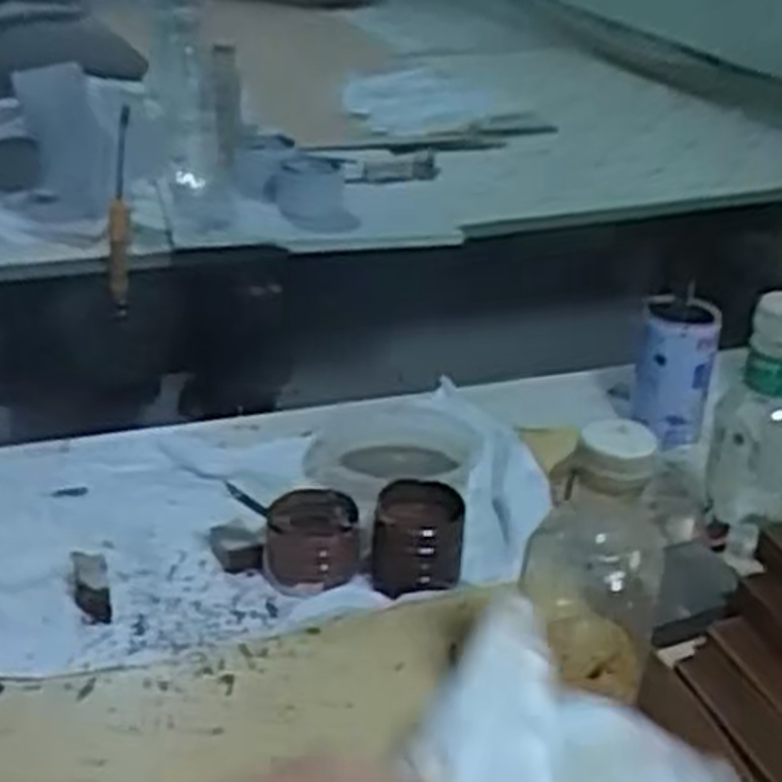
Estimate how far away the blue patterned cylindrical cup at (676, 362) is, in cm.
99.7
